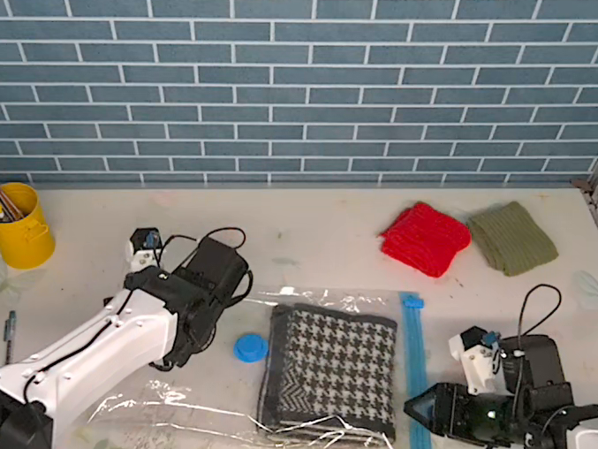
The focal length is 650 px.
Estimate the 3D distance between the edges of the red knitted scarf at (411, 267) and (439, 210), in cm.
12.3
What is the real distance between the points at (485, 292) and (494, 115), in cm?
31.3
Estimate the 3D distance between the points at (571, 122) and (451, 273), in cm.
36.1
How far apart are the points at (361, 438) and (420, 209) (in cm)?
43.7
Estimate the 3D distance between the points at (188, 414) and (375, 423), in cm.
26.8
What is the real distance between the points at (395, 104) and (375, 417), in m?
0.542
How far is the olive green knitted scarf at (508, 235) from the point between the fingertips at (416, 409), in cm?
37.2
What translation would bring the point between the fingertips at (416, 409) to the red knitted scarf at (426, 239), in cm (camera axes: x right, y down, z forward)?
6.1, -23.9, 19.4
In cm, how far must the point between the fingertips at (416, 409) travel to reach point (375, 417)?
6.1
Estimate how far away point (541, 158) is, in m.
1.226
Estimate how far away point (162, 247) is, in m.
0.798
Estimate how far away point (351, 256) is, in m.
1.131
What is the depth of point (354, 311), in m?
1.038
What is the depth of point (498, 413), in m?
0.776
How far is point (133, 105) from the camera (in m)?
1.130
